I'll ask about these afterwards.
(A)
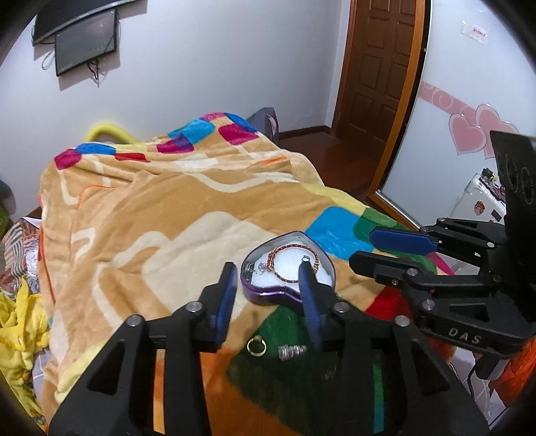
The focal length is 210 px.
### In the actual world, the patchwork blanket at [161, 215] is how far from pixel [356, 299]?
~28.6 cm

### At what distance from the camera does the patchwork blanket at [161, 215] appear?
~27.5 cm

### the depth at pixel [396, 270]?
~10.8 cm

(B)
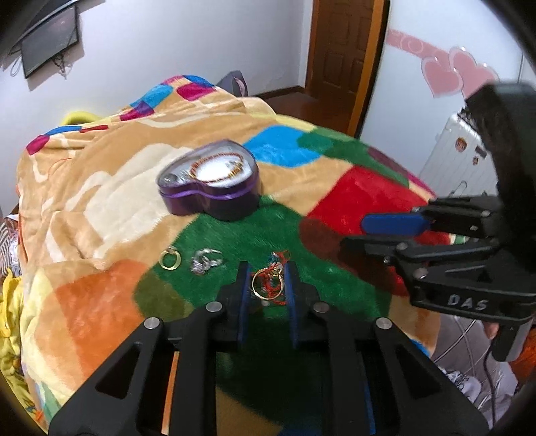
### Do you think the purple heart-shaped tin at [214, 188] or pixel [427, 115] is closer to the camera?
the purple heart-shaped tin at [214, 188]

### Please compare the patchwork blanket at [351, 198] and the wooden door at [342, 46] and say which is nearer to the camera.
the patchwork blanket

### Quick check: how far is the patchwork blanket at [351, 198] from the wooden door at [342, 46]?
~190.3 cm

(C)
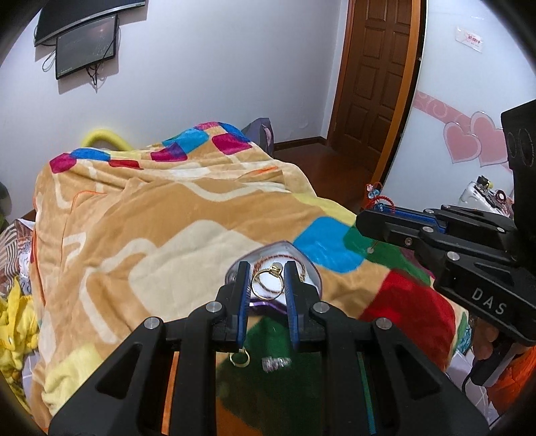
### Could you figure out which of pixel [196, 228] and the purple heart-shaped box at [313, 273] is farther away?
pixel [196, 228]

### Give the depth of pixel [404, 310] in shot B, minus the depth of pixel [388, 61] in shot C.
-101.7 cm

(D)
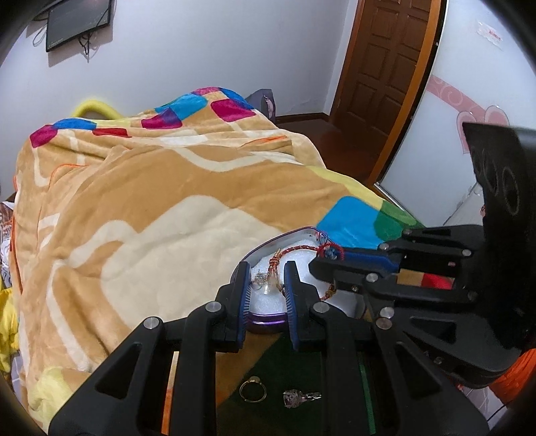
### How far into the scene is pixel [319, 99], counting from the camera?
~181.2 cm

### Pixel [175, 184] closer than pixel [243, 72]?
yes

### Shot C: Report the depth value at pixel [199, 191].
~33.6 cm

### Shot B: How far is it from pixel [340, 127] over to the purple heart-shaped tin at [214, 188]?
~163.3 cm

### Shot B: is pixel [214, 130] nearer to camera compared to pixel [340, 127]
yes

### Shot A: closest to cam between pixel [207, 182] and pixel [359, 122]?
pixel [207, 182]

